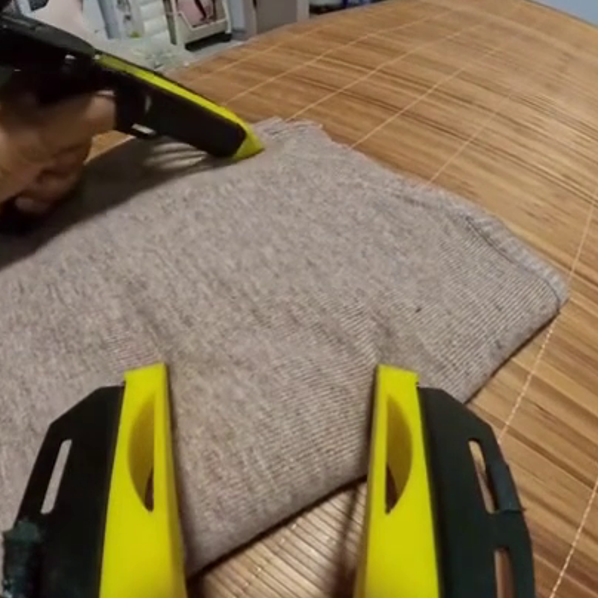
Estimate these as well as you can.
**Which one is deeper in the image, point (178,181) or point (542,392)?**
Point (178,181), it's more distant.

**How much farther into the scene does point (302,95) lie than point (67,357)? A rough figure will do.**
Point (302,95) is farther by 10in.

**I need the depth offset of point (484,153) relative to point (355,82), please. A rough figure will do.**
Approximately -4in.

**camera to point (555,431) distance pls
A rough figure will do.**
Approximately 8in.

